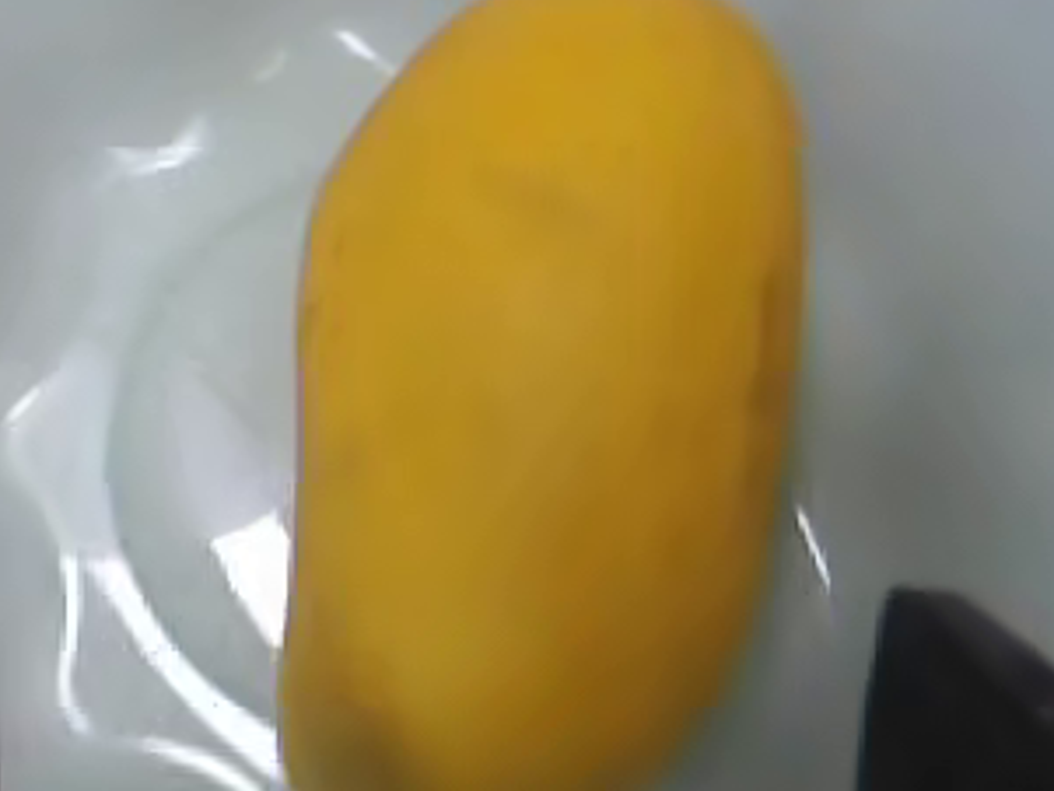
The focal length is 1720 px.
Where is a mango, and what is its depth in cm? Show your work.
Position in the image: (548, 306)
Opposite edges: (297, 397), (791, 421)
Size in pixels = √((791 − 297)² + (421 − 397)²) = 495 px
Real size ≈ 6.1 cm
Distance from the camera = focal length × real size ÷ size in pixels = 1720 × 6.1 ÷ 495 = 21.2 cm
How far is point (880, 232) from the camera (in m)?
0.233
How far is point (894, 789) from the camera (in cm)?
11.1
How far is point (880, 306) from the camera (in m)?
0.235
